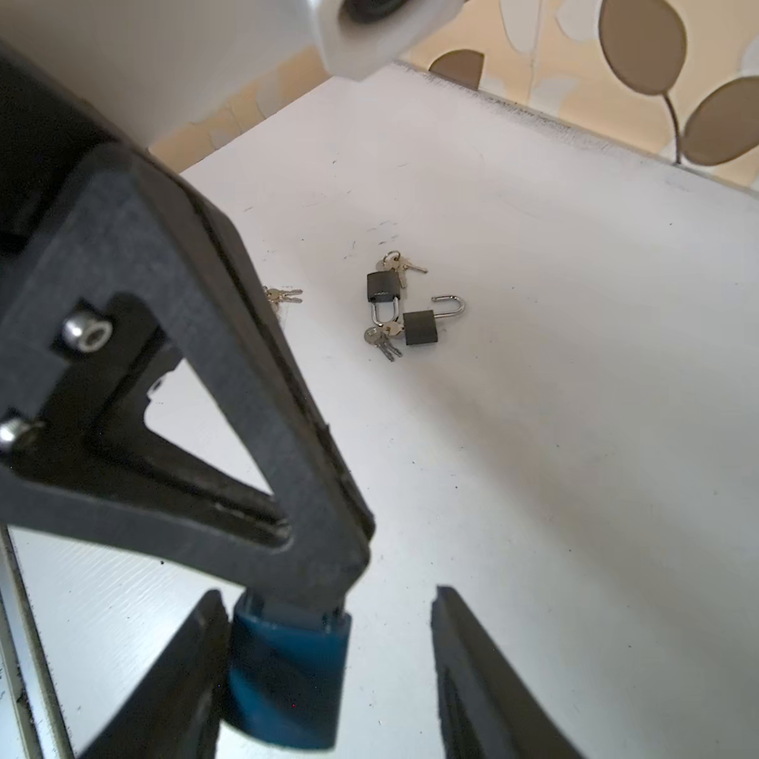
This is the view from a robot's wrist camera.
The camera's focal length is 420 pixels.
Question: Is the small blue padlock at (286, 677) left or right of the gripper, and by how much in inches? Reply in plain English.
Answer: 0.3 inches left or so.

